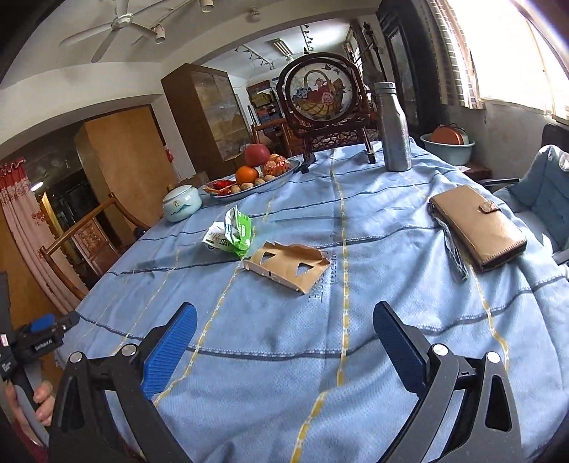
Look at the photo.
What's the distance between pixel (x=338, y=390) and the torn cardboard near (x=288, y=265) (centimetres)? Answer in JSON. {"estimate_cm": 17.0}
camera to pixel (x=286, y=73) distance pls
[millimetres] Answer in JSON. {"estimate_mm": 516}
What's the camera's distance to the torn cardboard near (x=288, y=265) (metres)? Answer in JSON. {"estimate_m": 0.278}
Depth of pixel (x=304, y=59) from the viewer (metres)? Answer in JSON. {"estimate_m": 0.472}
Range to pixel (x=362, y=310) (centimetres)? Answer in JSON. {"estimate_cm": 19.4}
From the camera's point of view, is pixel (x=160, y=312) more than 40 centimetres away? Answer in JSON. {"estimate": false}
